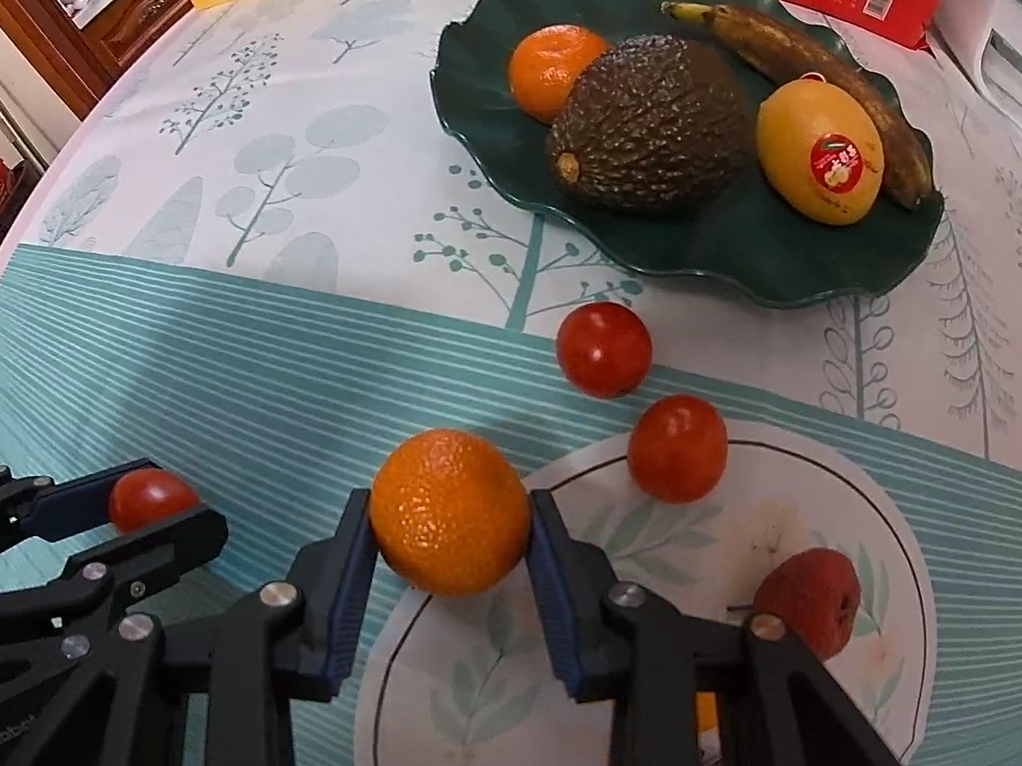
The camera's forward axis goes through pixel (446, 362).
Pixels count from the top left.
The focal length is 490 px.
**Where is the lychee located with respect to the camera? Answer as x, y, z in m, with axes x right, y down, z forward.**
[0.091, 0.056, 0.088]

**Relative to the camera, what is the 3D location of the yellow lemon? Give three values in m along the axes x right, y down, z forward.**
[0.123, -0.072, 0.115]

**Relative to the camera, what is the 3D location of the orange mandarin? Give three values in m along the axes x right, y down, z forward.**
[0.000, 0.029, 0.098]

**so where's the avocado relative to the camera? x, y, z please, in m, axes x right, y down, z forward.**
[0.056, -0.068, 0.117]

